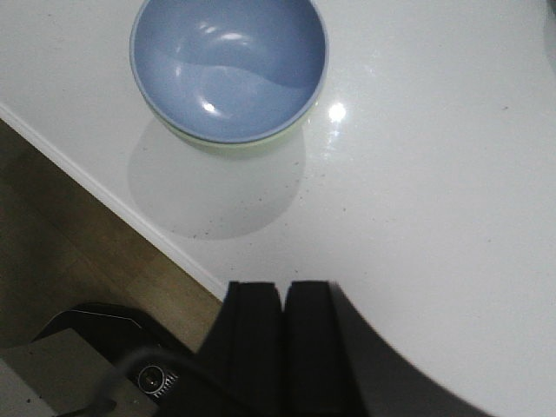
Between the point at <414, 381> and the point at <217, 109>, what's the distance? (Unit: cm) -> 29.9 centimetres.
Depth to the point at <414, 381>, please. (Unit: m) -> 0.075 metres.
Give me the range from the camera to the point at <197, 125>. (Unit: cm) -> 32.9 centimetres.
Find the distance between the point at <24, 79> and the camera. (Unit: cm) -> 37.0 centimetres.
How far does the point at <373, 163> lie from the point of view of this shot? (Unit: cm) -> 34.8 centimetres.
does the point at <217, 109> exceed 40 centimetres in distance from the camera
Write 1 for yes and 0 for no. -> 0
